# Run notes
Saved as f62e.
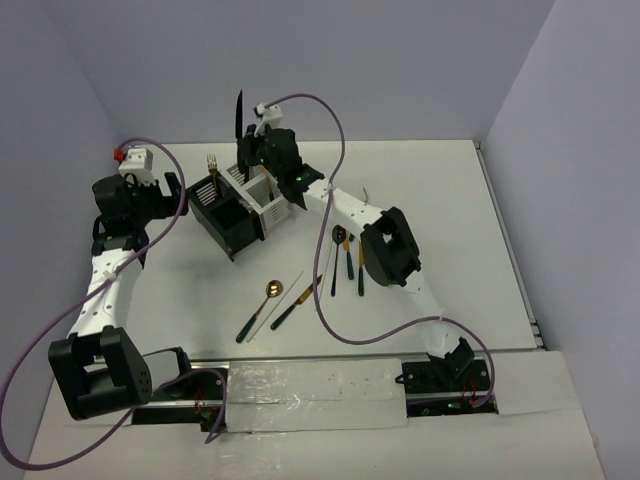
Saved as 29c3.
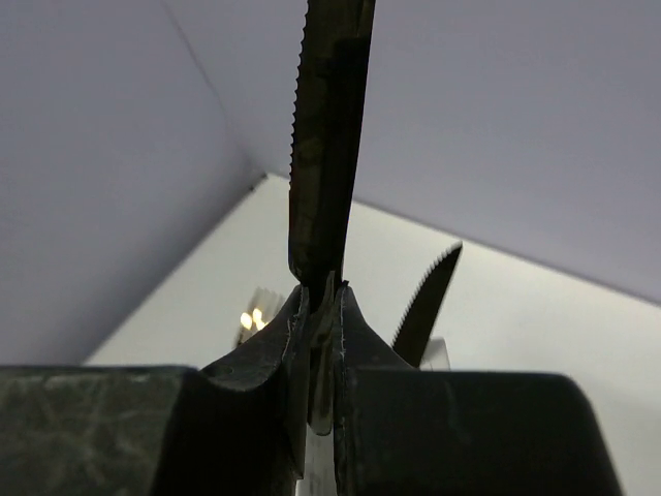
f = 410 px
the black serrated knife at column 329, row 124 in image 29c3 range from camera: 97 mm
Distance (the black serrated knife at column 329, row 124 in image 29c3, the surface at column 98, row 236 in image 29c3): 486 mm
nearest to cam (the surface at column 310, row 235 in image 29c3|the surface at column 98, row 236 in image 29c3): the surface at column 310, row 235 in image 29c3
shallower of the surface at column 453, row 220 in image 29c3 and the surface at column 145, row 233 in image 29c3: the surface at column 453, row 220 in image 29c3
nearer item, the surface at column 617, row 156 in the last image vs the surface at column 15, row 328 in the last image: the surface at column 617, row 156 in the last image
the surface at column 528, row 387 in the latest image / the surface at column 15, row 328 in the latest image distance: 571 mm
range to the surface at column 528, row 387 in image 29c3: 33 mm
